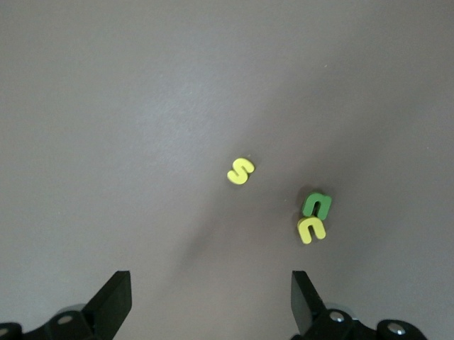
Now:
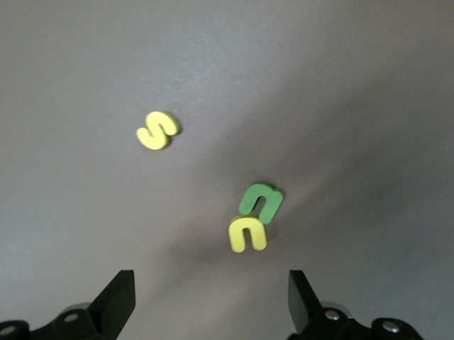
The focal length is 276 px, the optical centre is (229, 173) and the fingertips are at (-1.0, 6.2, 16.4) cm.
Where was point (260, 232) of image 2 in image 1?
[320, 226]
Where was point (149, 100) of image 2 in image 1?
[234, 151]
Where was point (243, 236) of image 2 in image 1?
[309, 231]
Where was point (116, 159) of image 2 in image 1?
[214, 195]
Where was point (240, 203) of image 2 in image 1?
[303, 209]
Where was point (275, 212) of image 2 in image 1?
[328, 210]
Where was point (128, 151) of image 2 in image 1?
[221, 188]
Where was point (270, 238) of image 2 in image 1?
[327, 228]
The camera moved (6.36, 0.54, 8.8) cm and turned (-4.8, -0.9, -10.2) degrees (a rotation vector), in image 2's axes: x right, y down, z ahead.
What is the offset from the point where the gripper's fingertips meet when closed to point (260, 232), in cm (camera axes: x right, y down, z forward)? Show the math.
In image 1: (320, 226)
Lens distortion: small
Corrected for the turn = (320, 226) rotated by (4.8, 0.9, 10.2) degrees = (315, 218)
Parallax in x = 315 - 260 = 55 px
Pixels from centre = 315 - 229 = 86 px
Depth = (focal length * move right - pixels from centre * move ahead) / parallax = (276 * 6.36 - 86 * 8.8) / 55 = (1755.36 - 756.8) / 55 = 998.56 / 55 = 18.2 cm
Right of the camera = (x - centre x) * depth / focal length = (260 - 229) * 18.2 / 276 = 2.0 cm
Down from the camera = (y - centre y) * depth / focal length = (232 - 173) * 18.2 / 276 = 3.9 cm
Offset = (right, down, depth) - fingertips = (2.0, 3.9, 18.2) - (-1.0, 6.2, 16.4) = (3.0, -2.3, 1.8) cm
Between the fingers? no
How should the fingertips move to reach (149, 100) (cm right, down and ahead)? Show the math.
In image 1: (234, 151)
Lens distortion: small
Corrected for the turn = (234, 151) rotated by (4.8, 0.9, 10.2) degrees = (244, 129)
Parallax in x = 244 - 149 = 95 px
Pixels from centre = 244 - 229 = 15 px
Depth = (focal length * move right - pixels from centre * move ahead) / parallax = (276 * 6.36 - 15 * 8.8) / 95 = (1755.36 - 132) / 95 = 1623.36 / 95 = 17.1 cm
Right of the camera = (x - centre x) * depth / focal length = (149 - 229) * 17.1 / 276 = -5.0 cm
Down from the camera = (y - centre y) * depth / focal length = (100 - 173) * 17.1 / 276 = -4.5 cm
Offset = (right, down, depth) - fingertips = (-5.0, -4.5, 17.1) - (-1.0, 6.2, 16.4) = (-4.0, -10.7, 0.7) cm
Between the fingers? no
